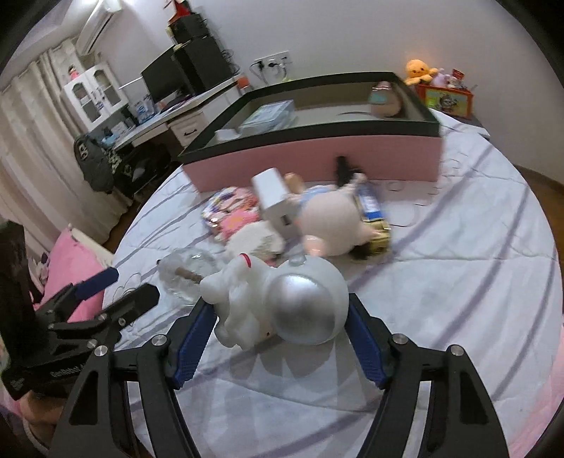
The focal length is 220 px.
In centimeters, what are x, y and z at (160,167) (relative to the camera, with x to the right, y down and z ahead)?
(-103.3, -65.6, 165.0)

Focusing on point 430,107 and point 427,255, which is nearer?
point 427,255

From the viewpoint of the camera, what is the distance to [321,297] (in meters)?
0.089

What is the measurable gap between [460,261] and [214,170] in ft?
0.815

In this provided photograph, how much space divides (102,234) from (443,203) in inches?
107.91

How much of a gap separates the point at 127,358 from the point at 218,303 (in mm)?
50

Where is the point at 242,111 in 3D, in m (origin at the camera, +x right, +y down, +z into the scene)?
(-0.063, -0.237, 0.341)

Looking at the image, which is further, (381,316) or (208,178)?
(208,178)

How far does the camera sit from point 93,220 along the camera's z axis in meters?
1.748

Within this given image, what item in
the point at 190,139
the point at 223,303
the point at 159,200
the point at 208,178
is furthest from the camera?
the point at 190,139

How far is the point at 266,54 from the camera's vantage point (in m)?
1.011

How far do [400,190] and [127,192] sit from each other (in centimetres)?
205.5

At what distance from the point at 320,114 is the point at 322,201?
250 millimetres

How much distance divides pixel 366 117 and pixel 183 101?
1448mm

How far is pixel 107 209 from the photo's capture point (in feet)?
6.202

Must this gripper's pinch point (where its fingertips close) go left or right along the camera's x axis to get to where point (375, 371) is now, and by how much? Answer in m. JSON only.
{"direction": "right", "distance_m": 0.034}

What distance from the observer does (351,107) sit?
0.288 m

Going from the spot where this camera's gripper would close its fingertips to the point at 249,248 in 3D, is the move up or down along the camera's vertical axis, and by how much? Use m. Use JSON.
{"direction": "up", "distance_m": 0.032}

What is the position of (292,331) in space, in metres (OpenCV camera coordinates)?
(0.007, 0.041, 0.094)

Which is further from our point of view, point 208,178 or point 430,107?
point 430,107

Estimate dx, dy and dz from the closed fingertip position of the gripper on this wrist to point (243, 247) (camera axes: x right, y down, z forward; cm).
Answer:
(-2.5, -3.3, 2.4)

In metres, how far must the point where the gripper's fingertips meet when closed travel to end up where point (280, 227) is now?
0.060

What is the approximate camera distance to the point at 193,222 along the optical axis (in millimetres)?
231

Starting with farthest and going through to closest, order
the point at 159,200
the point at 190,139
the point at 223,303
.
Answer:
the point at 190,139 > the point at 159,200 > the point at 223,303

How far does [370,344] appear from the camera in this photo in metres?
0.070

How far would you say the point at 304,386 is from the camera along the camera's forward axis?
103 mm

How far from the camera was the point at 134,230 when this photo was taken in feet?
0.894
